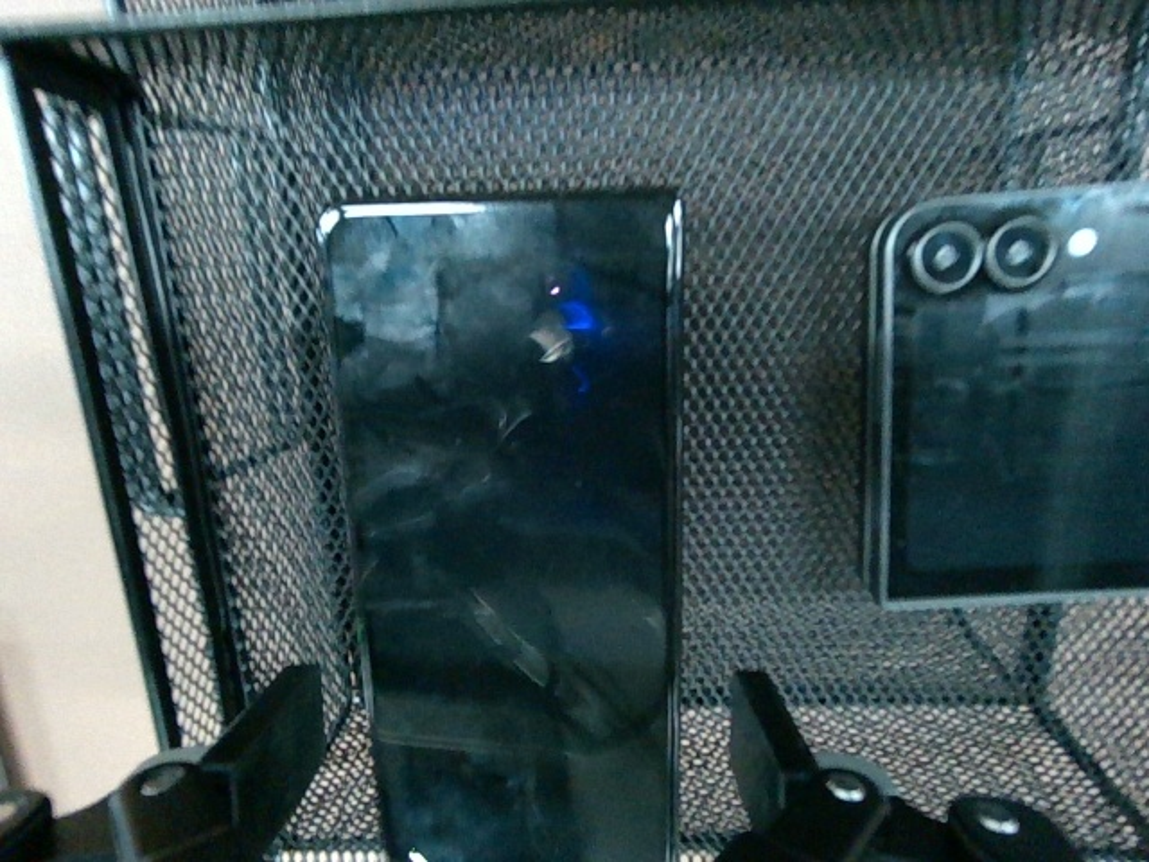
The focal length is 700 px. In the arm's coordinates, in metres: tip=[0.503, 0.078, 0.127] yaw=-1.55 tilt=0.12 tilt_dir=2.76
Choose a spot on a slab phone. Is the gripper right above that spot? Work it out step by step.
Slab phone: at (505, 505)
Going straight down, the gripper lands at: (533, 686)
Gap right in the picture ≈ -0.004 m
Gap up in the picture ≈ 0.047 m
Picture right, in the arm's axes = (cos(yaw), sin(yaw)) = (cos(-1.55), sin(-1.55)) = (0.021, -1.000)
Picture up, in the arm's axes = (-sin(yaw), cos(yaw)) = (1.000, 0.021)
Move = gap right × picture right + gap up × picture up = -0.004 × (0.021, -1.000) + 0.047 × (1.000, 0.021) = (0.047, 0.005) m
New position = tip + move = (0.503, 0.078) + (0.047, 0.005) = (0.550, 0.083) m
Distance to move = √(0.047² + 0.005²) = 0.047 m
Lined up (within 0.02 m)? 0.047 ≥ 0.02, so no
